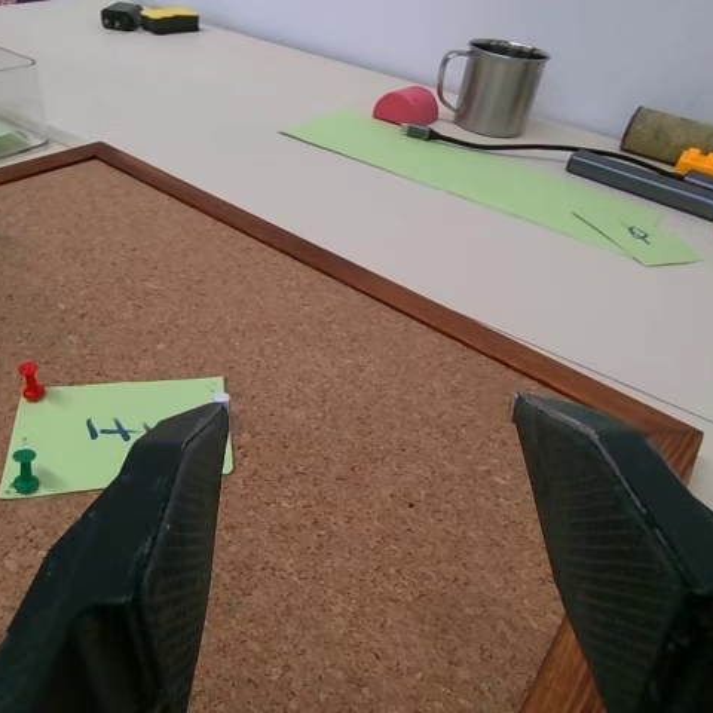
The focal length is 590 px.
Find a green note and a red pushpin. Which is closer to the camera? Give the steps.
Green note: pixel (563, 204), depth ≈ 44.3 cm
Red pushpin: pixel (34, 392), depth ≈ 21.7 cm
Compare the depths: 21.7 < 44.3
Closer to the camera: red pushpin
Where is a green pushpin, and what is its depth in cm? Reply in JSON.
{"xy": [24, 483], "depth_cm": 18.4}
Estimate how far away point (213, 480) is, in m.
0.092
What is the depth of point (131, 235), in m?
0.320
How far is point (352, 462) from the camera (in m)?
0.210
